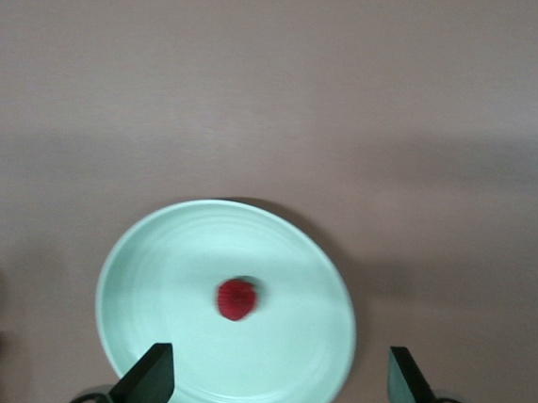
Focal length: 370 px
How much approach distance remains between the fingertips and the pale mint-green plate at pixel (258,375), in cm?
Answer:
Roughly 13.3 cm
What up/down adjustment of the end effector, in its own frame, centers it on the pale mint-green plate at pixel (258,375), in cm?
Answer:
7.2 cm down
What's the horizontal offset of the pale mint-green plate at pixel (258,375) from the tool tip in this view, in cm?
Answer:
2.8 cm to the left
